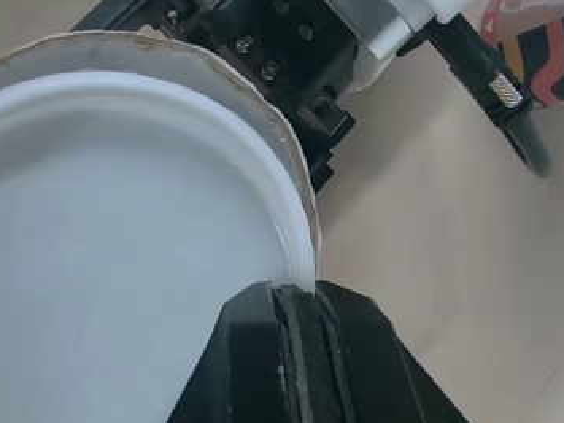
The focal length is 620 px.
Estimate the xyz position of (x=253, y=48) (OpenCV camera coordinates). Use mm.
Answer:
(-8, -41, 160)

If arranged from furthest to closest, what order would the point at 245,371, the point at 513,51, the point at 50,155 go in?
the point at 513,51 → the point at 50,155 → the point at 245,371

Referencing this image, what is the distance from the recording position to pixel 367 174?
10.79 inches

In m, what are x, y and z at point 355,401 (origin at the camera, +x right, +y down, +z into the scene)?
(0.007, 0.020, 0.064)

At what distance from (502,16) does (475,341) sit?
147mm

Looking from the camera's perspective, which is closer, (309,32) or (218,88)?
(218,88)

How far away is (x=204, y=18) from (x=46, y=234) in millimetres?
79

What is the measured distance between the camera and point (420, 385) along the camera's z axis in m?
0.068

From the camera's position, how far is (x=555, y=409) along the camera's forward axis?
0.323 metres

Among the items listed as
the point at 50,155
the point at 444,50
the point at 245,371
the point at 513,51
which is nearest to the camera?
the point at 245,371

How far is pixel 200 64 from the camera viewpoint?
0.101m

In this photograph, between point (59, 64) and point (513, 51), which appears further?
point (513, 51)

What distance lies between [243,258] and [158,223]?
15 mm

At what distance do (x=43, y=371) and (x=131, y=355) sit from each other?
0.014 meters

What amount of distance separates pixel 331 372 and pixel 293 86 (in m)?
0.112

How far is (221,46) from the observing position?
0.158 meters

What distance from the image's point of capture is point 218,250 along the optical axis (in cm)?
10.1

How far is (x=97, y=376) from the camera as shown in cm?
10.0

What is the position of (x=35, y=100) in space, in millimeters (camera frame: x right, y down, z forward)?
(-35, -16, 86)

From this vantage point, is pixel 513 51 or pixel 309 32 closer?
pixel 309 32

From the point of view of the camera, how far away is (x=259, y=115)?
0.339 ft

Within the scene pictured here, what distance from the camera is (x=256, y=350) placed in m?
0.070
